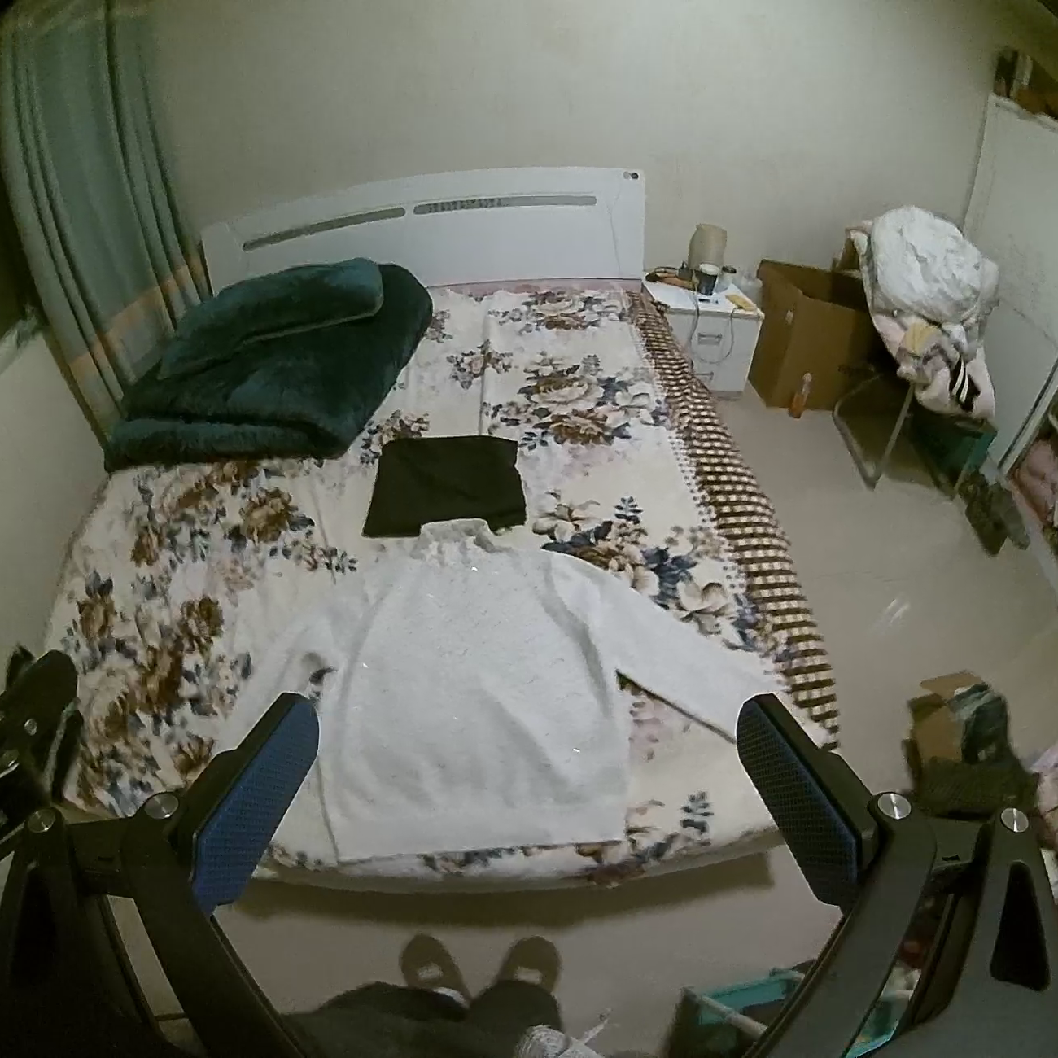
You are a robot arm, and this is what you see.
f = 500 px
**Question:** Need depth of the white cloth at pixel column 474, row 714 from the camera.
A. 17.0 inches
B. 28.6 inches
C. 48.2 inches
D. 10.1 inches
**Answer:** B. 28.6 inches

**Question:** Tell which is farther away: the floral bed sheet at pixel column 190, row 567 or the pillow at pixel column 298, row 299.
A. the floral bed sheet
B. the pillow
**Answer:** B. the pillow

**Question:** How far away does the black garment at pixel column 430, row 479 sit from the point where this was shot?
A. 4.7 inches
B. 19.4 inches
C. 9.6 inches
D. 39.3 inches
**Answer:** D. 39.3 inches

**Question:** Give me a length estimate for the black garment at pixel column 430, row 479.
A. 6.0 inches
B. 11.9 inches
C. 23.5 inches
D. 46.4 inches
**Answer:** B. 11.9 inches

